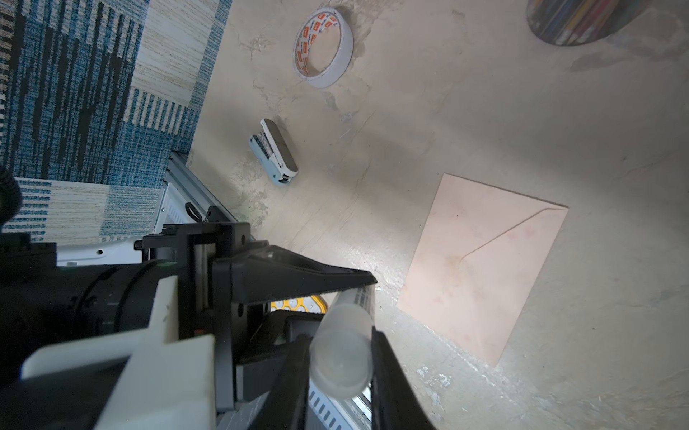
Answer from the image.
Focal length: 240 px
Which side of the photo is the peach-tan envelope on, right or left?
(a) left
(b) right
b
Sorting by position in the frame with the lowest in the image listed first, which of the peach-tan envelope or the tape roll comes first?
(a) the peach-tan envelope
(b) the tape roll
a
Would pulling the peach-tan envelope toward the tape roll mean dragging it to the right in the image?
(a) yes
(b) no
b
